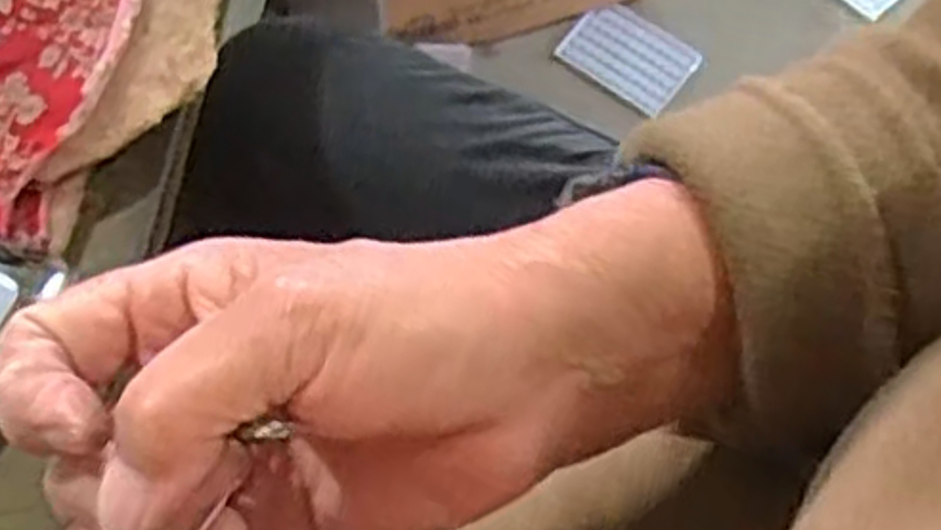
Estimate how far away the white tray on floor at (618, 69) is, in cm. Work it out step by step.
Edge pixels: (575, 21), (681, 93)
True span ≈ 13.4 cm
Apparent span = √((681 − 575)² + (93 − 21)²) = 128 px
Focal length ≈ 1130 px
Depth = focal length × true span ÷ apparent span = 1130 × 13.4 ÷ 128 = 118.3 cm
